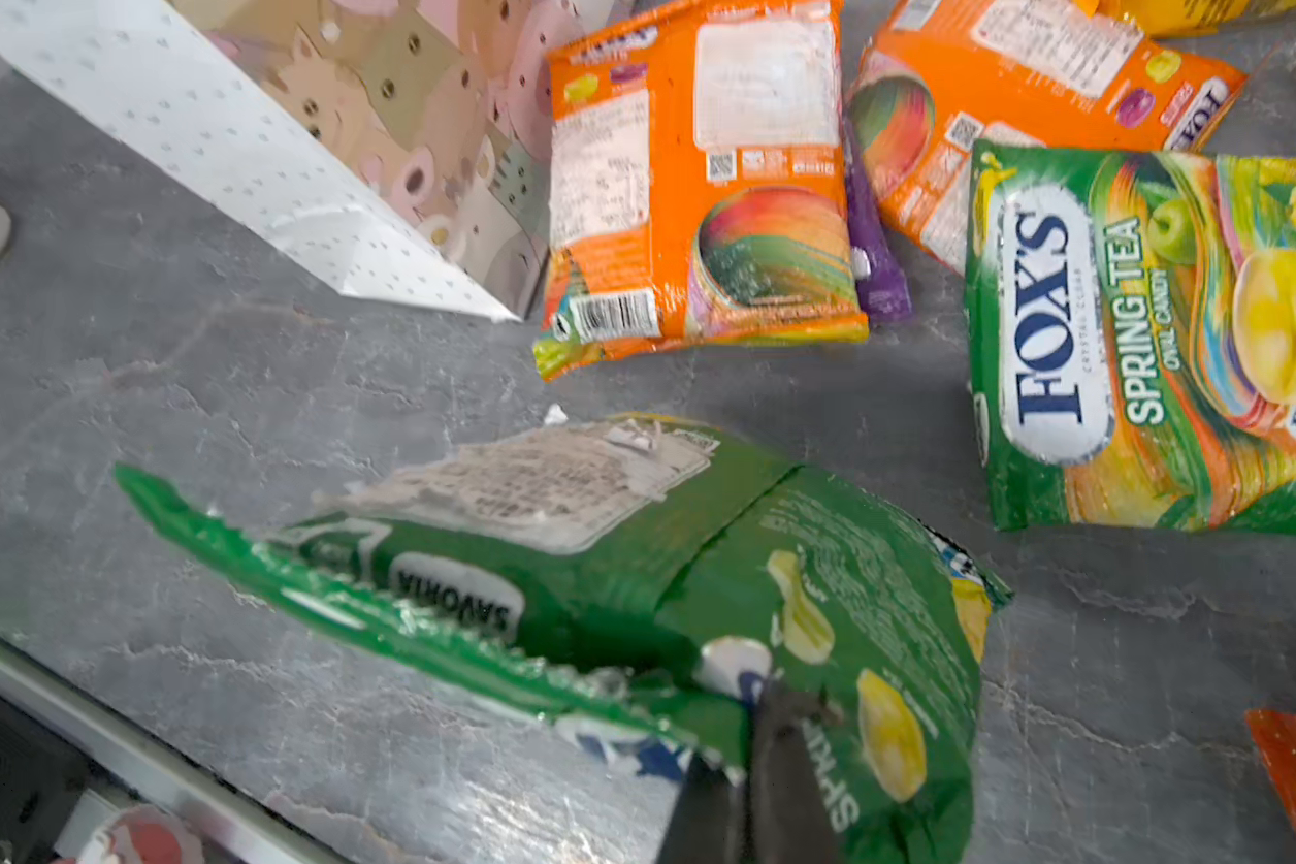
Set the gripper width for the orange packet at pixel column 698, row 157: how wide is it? 12.0 cm.
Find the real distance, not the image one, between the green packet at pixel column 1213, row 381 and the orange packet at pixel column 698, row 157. 19.3 cm.
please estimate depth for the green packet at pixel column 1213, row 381 22.6 cm.
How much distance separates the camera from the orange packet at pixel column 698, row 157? 27.5 cm.
